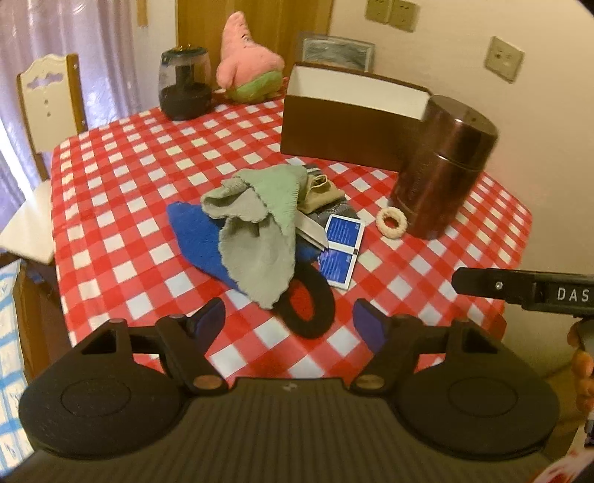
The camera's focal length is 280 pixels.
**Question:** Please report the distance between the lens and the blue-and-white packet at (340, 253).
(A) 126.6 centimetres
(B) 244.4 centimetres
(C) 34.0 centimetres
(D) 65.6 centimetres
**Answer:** C

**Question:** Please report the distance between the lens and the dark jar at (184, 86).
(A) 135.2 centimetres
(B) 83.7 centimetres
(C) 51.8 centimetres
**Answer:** C

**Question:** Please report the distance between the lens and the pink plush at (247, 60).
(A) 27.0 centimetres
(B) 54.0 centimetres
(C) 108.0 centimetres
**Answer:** B

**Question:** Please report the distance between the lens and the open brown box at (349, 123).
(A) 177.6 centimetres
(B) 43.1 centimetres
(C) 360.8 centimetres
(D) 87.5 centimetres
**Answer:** B

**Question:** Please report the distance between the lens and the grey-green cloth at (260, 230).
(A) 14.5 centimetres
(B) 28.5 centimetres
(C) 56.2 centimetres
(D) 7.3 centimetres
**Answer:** B

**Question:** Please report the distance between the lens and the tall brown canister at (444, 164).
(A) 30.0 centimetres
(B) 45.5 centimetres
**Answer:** A

